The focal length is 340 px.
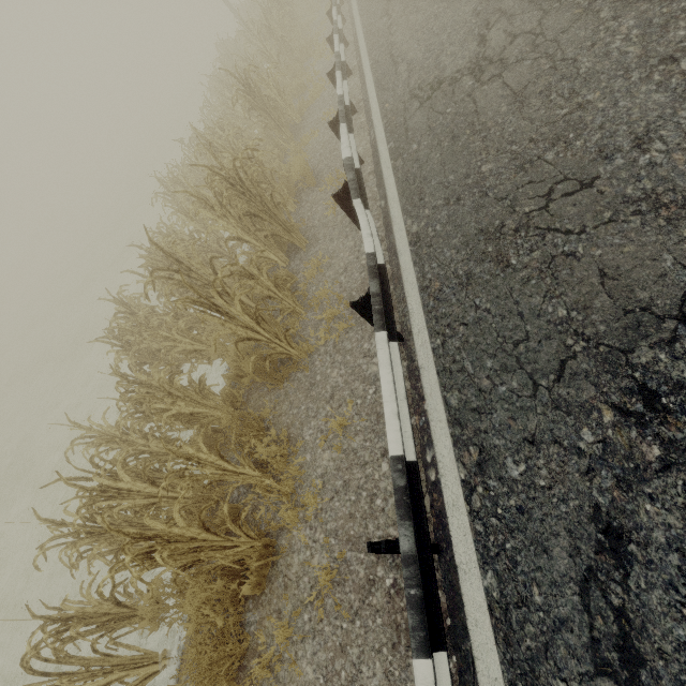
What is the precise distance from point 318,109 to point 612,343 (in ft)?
29.6

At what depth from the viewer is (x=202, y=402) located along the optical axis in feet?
15.8

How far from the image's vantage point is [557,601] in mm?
2088

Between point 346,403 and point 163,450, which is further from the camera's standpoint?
point 163,450

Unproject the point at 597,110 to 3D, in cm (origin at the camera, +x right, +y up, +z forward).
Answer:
(251, 229, 338)

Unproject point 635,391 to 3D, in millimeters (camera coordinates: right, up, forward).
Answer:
(1938, -324, 2275)

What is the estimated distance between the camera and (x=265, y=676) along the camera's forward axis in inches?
120

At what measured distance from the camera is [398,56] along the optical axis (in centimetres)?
685

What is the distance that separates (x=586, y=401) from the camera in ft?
7.95

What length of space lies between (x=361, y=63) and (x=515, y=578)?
32.6ft

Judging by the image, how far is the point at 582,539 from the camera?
2131mm

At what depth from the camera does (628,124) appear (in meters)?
3.12

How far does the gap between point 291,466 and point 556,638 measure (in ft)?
8.83

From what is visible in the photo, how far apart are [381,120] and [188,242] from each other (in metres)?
4.22

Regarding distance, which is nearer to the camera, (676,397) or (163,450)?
(676,397)

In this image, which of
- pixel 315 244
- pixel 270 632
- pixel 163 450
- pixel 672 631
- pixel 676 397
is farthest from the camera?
pixel 315 244

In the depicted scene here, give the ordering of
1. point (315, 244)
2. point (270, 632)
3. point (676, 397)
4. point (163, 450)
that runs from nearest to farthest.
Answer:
point (676, 397)
point (270, 632)
point (163, 450)
point (315, 244)

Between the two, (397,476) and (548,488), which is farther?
(548,488)

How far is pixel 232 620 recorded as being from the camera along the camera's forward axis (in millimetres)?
3400

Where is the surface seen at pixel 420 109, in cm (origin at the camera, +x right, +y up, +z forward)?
(124, 371, 546)
